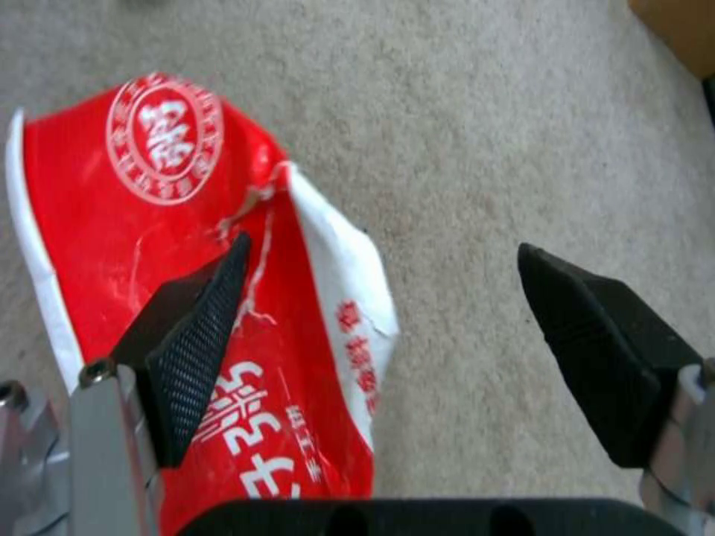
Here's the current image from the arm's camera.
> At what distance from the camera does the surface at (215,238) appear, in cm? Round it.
Roughly 13 centimetres.
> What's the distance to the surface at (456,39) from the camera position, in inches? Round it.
Roughly 12 inches.
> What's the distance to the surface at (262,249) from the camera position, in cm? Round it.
Roughly 13 centimetres.
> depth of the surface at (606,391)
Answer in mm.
Roughly 86 millimetres.
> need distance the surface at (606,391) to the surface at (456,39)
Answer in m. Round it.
Roughly 0.28 metres.
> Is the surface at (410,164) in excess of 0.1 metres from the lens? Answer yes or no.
Yes.
